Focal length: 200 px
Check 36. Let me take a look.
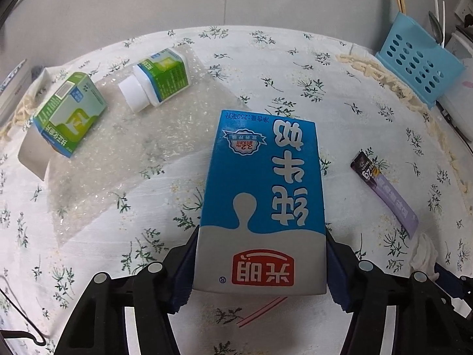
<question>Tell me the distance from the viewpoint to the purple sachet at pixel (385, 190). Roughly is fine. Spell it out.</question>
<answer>seventeen centimetres</answer>
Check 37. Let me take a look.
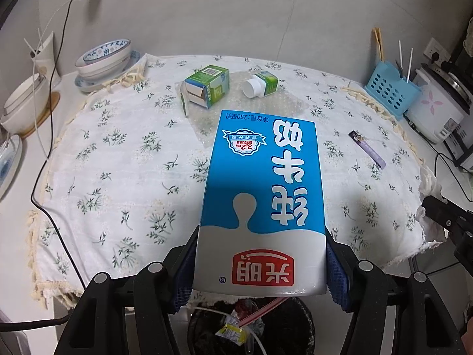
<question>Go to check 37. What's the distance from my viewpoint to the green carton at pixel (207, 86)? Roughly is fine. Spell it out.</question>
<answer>thirty-one centimetres</answer>
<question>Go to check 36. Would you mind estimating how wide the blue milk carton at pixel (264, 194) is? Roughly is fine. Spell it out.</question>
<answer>six centimetres</answer>
